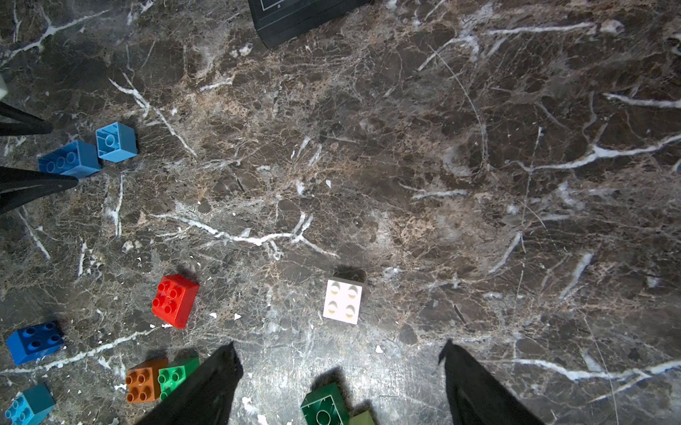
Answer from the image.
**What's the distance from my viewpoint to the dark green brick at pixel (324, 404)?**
8.5 inches.

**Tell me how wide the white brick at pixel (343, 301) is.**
1.3 inches.

